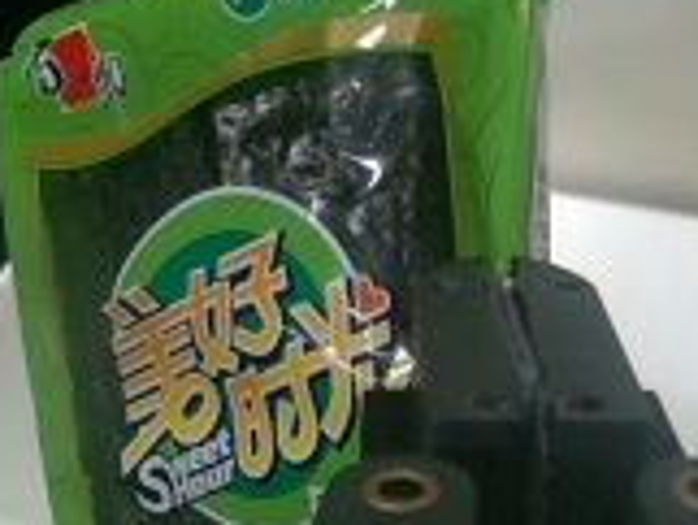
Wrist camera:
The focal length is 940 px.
How much deeper does the point at [691, 180] sit in the image than the point at [97, 80]?
~7.9 cm.
What distance separates the point at [552, 145] from the green snack packet @ [262, 288]?
~14.1 cm.
What distance is the green snack packet @ [262, 288] from the camera at?
~13.3 cm.
